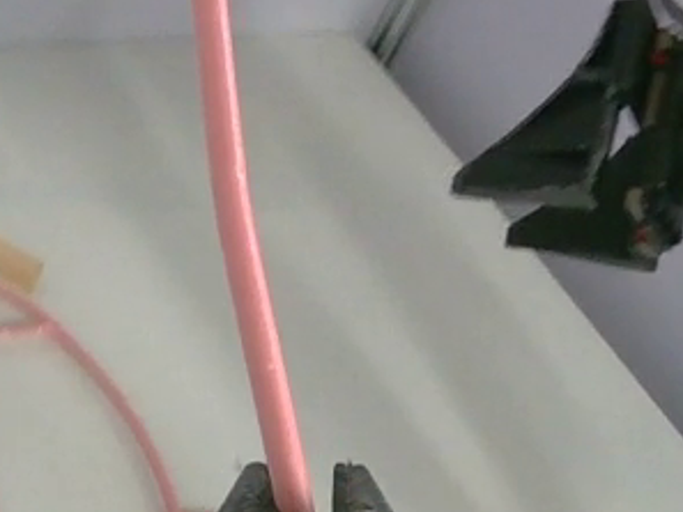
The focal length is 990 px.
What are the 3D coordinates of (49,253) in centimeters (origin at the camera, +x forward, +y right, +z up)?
(72.4, -21.5, 0.0)

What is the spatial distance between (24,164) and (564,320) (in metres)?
0.504

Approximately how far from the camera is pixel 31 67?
853mm

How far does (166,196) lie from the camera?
818 millimetres

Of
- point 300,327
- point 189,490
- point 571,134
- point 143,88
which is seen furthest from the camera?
point 143,88

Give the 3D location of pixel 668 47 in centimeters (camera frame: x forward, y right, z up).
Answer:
(48.5, 15.4, 9.8)

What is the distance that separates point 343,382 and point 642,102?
35.5 centimetres

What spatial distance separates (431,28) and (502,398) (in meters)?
0.474

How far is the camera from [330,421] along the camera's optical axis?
729mm

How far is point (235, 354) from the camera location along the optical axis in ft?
2.411

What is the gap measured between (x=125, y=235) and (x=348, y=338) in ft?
0.637

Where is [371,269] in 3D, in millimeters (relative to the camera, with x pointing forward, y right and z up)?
(866, 25, -14)

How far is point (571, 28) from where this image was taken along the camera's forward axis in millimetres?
993

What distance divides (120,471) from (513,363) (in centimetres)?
38.1

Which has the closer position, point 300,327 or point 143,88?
point 300,327

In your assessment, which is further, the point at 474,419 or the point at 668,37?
the point at 474,419

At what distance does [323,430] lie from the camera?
721 mm

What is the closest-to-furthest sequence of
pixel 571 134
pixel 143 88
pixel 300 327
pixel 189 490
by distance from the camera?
pixel 571 134 < pixel 189 490 < pixel 300 327 < pixel 143 88

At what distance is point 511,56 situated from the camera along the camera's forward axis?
1.050 m

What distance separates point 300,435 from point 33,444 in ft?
0.627

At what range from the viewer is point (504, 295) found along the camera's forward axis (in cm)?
92.5

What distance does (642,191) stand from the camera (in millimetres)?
496

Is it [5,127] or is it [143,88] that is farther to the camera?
[143,88]
